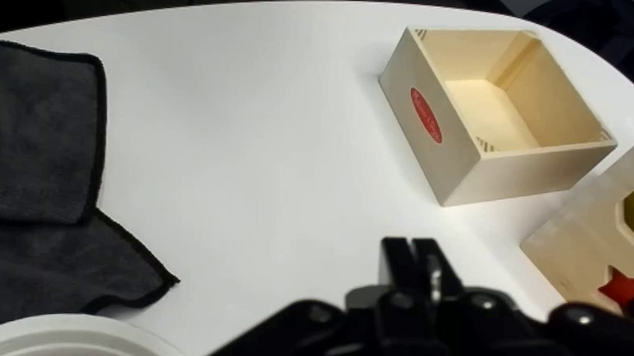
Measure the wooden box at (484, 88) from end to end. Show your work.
Real size ≈ 14.7 cm
Endpoints: (455, 30), (537, 192)
Apparent size = √((537 - 455)² + (192 - 30)²) = 182 px
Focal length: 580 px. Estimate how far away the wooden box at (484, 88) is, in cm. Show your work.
Distance = focal length × real size / apparent size = 580 × 14.7 / 182 = 46.8 cm
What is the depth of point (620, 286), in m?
0.395
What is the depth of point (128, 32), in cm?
45.3
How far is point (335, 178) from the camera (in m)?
0.429
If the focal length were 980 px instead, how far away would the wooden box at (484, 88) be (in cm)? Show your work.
Distance = focal length × real size / apparent size = 980 × 14.7 / 182 = 79.2 cm
